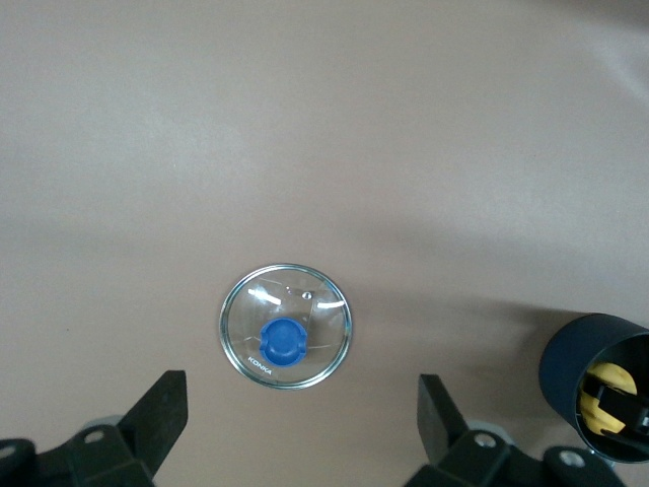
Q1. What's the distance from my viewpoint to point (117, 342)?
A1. Roughly 51.1 centimetres from the viewpoint.

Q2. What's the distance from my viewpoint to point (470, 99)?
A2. Roughly 48.9 centimetres from the viewpoint.

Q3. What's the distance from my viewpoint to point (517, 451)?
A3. Roughly 10.8 centimetres from the viewpoint.

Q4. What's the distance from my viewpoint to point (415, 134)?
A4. Roughly 49.2 centimetres from the viewpoint.

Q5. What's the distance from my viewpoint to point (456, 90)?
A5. Roughly 48.7 centimetres from the viewpoint.

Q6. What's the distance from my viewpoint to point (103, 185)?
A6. Roughly 48.2 centimetres from the viewpoint.

